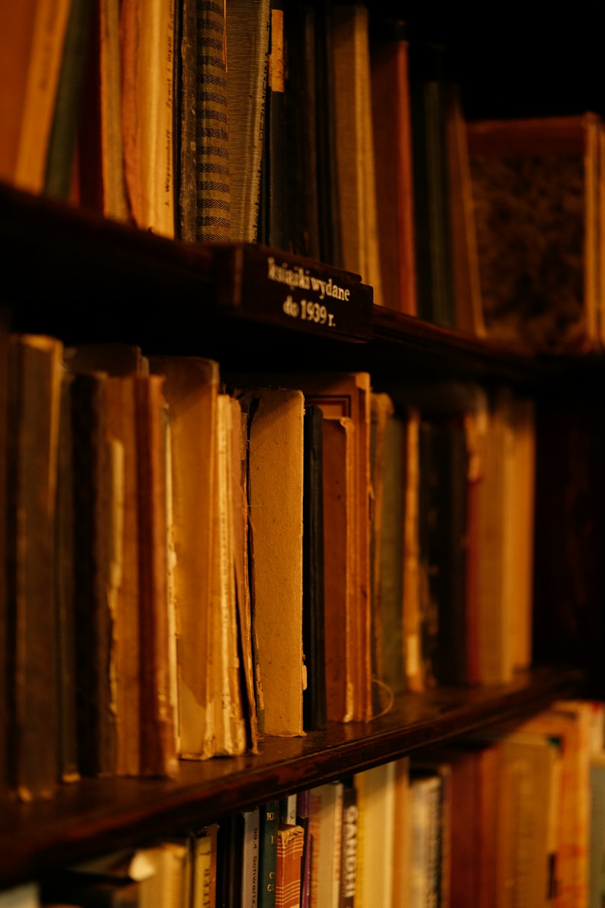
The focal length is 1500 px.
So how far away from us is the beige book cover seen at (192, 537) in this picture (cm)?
The beige book cover seen at (192, 537) sits about 76.7cm away.
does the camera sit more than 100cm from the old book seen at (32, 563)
No
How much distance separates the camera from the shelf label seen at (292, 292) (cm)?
That's 75.1cm.
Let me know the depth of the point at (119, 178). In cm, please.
I'd estimate 74.0cm.
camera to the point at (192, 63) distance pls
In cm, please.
78.8cm or so.
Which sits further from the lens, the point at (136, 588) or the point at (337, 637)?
I'd go with the point at (337, 637).
